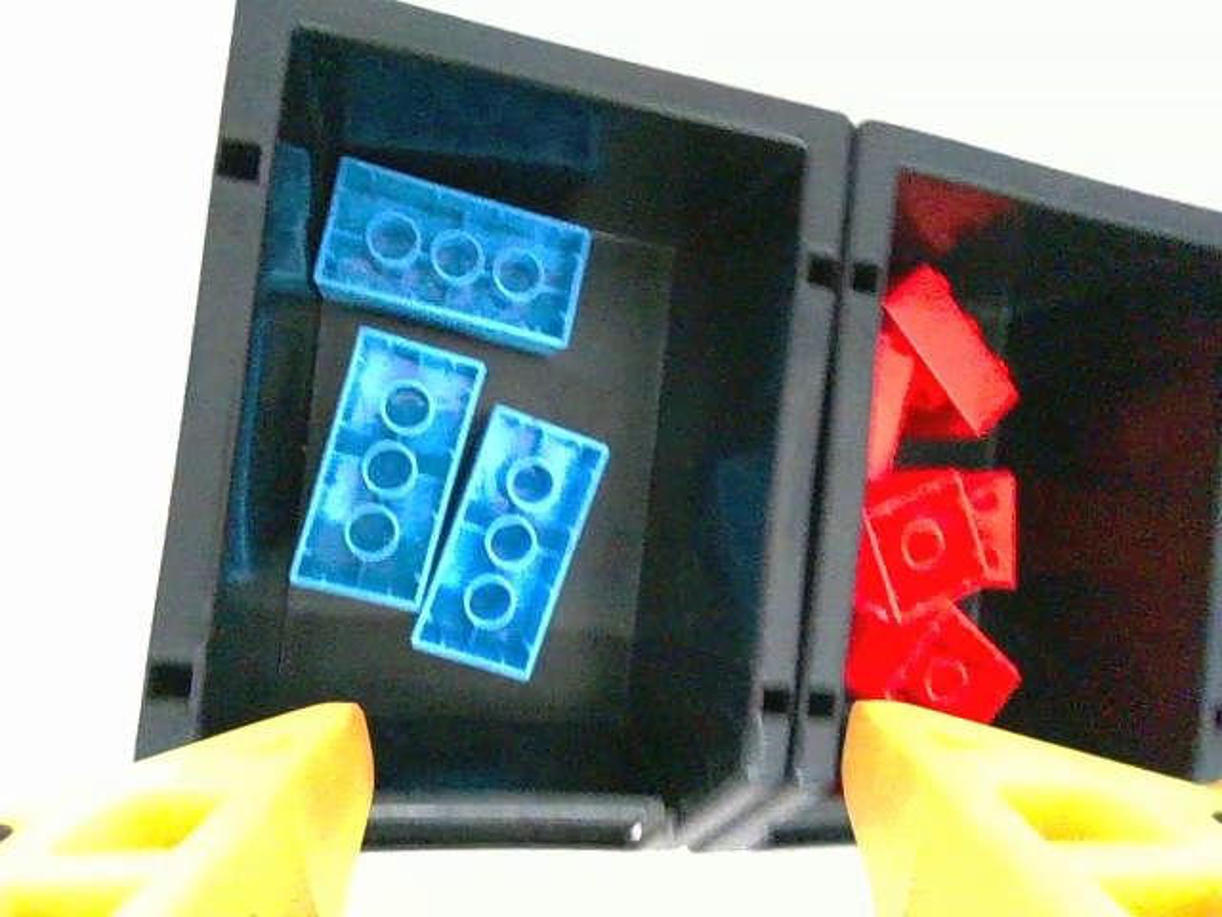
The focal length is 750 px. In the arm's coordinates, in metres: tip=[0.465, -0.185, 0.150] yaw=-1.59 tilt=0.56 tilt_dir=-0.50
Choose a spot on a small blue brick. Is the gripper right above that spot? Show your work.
Small blue brick: at (516, 533)
Where the gripper would land: (493, 614)
Offset right in the image ≈ 0.007 m
Offset up in the image ≈ 0.020 m
Image right, in the arm's axes = (cos(yaw), sin(yaw)) = (cos(-1.59), sin(-1.59)) = (-0.019, -1.000)
Image up, in the arm's axes = (-sin(yaw), cos(yaw)) = (1.000, -0.019)
Move = offset right · image right + offset up · image up = 0.007 · (-0.019, -1.000) + 0.020 · (1.000, -0.019) = (0.020, -0.007) m
New position = tip + move = (0.465, -0.185) + (0.020, -0.007) = (0.485, -0.192) m
Length of the move = √(0.020² + (-0.007)²) = 0.021 m
Lined up (within 0.02 m)? 0.021 ≥ 0.02, so no
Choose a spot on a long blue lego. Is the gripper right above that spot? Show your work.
Long blue lego: at (422, 249)
Where the gripper would land: (493, 614)
Offset right in the image ≈ -0.017 m
Offset up in the image ≈ 0.093 m
Image right, in the arm's axes = (cos(yaw), sin(yaw)) = (cos(-1.59), sin(-1.59)) = (-0.019, -1.000)
Image up, in the arm's axes = (-sin(yaw), cos(yaw)) = (1.000, -0.019)
Move = offset right · image right + offset up · image up = -0.017 · (-0.019, -1.000) + 0.093 · (1.000, -0.019) = (0.093, 0.015) m
New position = tip + move = (0.465, -0.185) + (0.093, 0.015) = (0.558, -0.170) m
Length of the move = √(0.093² + 0.015²) = 0.094 m
Lined up (within 0.02 m)? 0.094 ≥ 0.02, so no
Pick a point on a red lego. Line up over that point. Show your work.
Red lego: at (961, 392)
Where the gripper would land: (493, 614)
Offset right in the image ≈ 0.132 m
Offset up in the image ≈ 0.058 m
Image right, in the arm's axes = (cos(yaw), sin(yaw)) = (cos(-1.59), sin(-1.59)) = (-0.019, -1.000)
Image up, in the arm's axes = (-sin(yaw), cos(yaw)) = (1.000, -0.019)
Move = offset right · image right + offset up · image up = 0.132 · (-0.019, -1.000) + 0.058 · (1.000, -0.019) = (0.055, -0.133) m
New position = tip + move = (0.465, -0.185) + (0.055, -0.133) = (0.520, -0.318) m
Length of the move = √(0.055² + (-0.133)²) = 0.144 m
Lined up before moving (within 0.02 m)? 0.144 ≥ 0.02, so no
